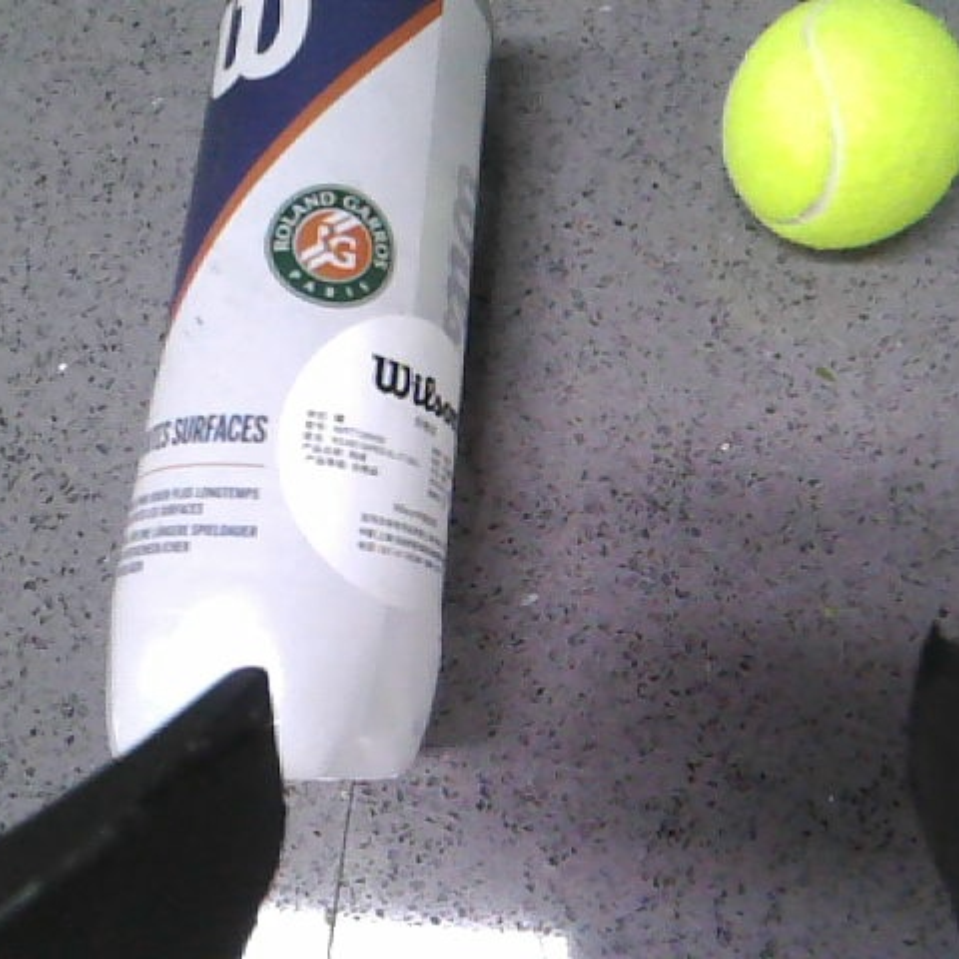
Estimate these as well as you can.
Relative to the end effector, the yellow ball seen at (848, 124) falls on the right.
